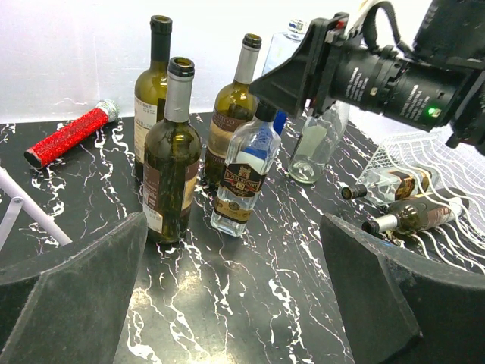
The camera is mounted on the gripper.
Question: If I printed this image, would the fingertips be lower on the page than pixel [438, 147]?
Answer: yes

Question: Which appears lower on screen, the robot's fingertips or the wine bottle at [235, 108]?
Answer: the robot's fingertips

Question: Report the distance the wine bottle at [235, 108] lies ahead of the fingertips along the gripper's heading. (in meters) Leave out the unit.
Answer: 0.324

